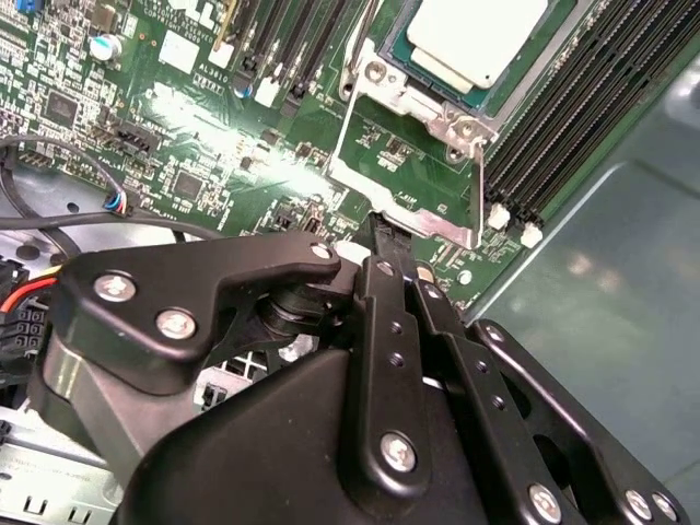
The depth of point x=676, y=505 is 9 cm.
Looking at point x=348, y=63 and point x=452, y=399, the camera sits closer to point x=452, y=399.
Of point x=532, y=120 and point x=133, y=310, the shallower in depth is point x=133, y=310.
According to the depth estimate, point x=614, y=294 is 18 cm from the camera.
